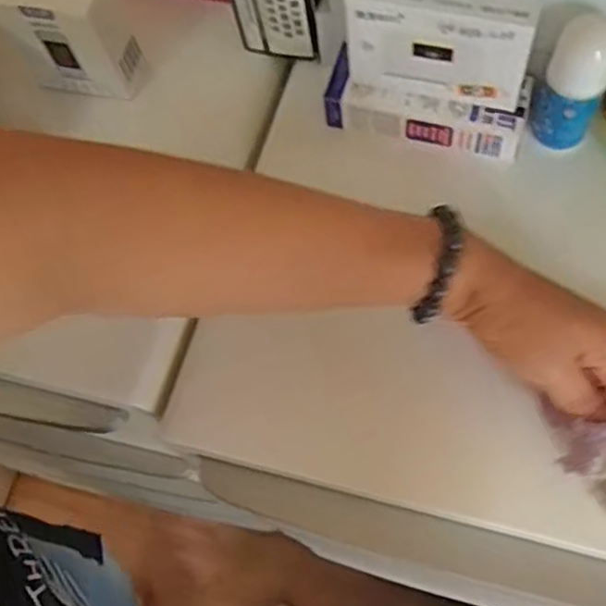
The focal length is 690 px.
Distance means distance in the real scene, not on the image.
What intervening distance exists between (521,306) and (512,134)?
15.4 centimetres

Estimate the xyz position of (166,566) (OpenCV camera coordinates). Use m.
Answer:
(-0.253, 0.510, 1.341)

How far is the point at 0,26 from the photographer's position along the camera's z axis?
18.75 inches

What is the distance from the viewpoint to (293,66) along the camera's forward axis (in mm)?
514

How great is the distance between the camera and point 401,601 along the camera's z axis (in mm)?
1255

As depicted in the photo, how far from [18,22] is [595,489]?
45.9 cm

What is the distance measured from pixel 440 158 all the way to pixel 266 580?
1.064 m

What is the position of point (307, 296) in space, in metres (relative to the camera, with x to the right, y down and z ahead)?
(0.004, -0.003, 0.350)

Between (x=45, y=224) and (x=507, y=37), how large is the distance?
26.5 centimetres

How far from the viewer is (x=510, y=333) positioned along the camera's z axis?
0.343 m

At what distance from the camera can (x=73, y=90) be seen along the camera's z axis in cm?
51.8

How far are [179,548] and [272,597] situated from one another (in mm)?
201

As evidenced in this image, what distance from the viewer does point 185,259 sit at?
1.061ft

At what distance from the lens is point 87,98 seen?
52.3cm

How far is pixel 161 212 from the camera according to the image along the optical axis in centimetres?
30.3

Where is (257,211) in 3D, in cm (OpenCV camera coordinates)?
(-1.8, -4.1, 31.4)

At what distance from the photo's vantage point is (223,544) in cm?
132.9

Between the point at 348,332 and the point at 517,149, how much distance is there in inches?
6.55
